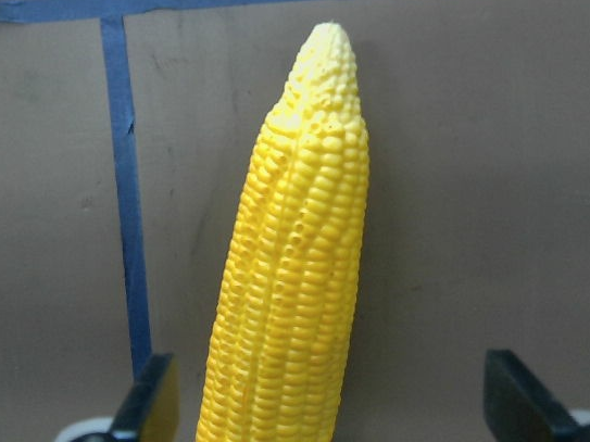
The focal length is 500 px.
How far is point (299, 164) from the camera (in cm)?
15.9
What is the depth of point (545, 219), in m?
0.19
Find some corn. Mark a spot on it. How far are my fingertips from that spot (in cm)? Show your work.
Where the fingertips would meet: at (326, 363), depth ≈ 16.0 cm
Corn: at (286, 306), depth ≈ 16.2 cm
Ahead = object depth − fingertip depth = 16.2 − 16.0 = 0.2 cm
Right of the fingertips ≈ -1.3 cm
Down from the fingertips ≈ -1.8 cm
Distance = √(ahead² + right² + down²) = √(0.2² + (-1.3)² + (-1.8)²) = 2.2 cm
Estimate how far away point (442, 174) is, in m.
0.19
